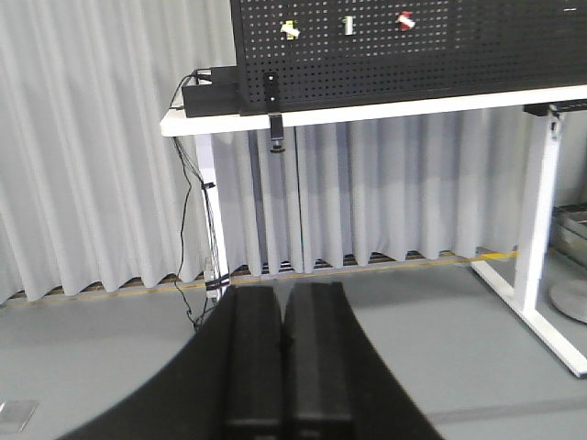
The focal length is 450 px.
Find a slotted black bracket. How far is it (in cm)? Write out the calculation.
Location: (270, 77)
Endpoints: (269, 71), (278, 152)
Apparent size = √((278 - 269)² + (152 - 71)²) = 81 px
True size ≈ 18.0 cm
Distance from the camera = focal length · true size / apparent size = 450 · 18.0 / 81 = 100.0 cm
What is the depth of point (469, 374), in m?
1.374
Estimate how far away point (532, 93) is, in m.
1.058
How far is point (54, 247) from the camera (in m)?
1.829
